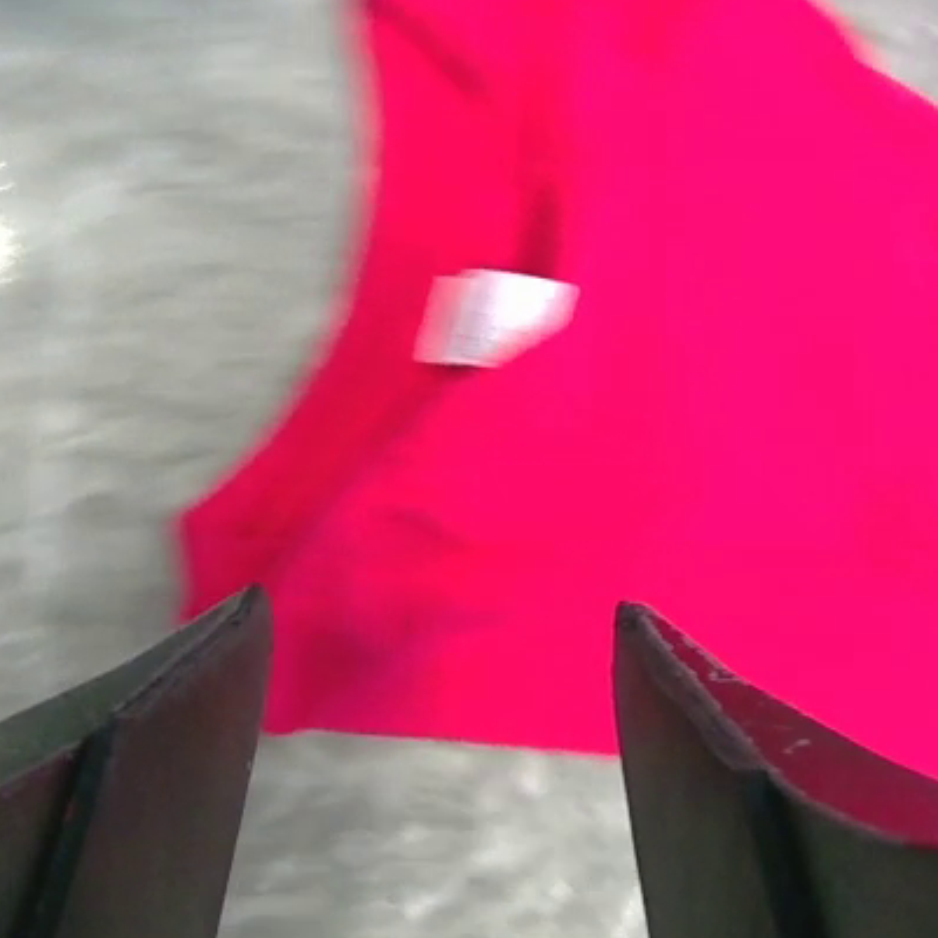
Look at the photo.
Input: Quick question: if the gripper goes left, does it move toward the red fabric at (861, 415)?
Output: No
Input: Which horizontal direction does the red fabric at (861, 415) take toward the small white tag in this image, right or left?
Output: left
